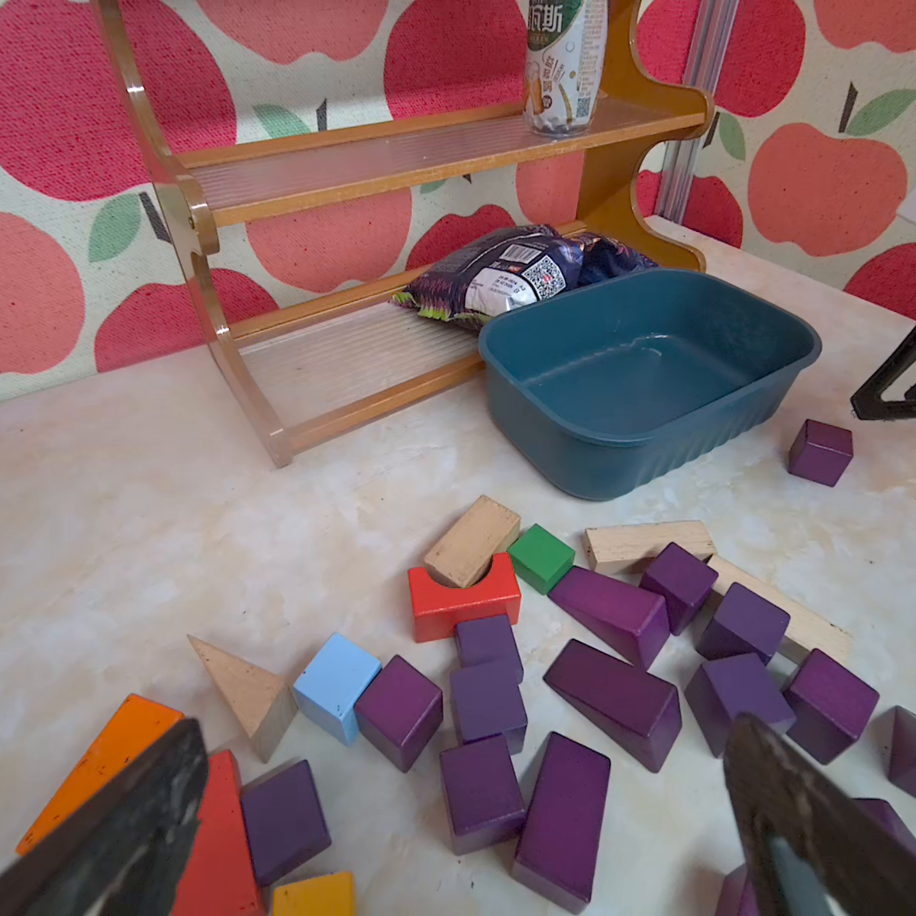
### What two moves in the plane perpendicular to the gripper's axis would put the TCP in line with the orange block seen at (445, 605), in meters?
The gripper should go 0.01 meters left and 0.10 meters down.

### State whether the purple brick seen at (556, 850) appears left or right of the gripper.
I'm going with right.

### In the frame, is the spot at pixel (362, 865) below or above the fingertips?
In the frame, the spot at pixel (362, 865) is below the fingertips.

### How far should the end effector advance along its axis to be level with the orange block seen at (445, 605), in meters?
Roughly 0.14 meters.

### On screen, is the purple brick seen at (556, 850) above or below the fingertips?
The purple brick seen at (556, 850) appears below the fingertips in the frame.

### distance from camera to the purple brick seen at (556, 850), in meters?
0.20 meters or so.

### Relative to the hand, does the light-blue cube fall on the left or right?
It's left for the light-blue cube.

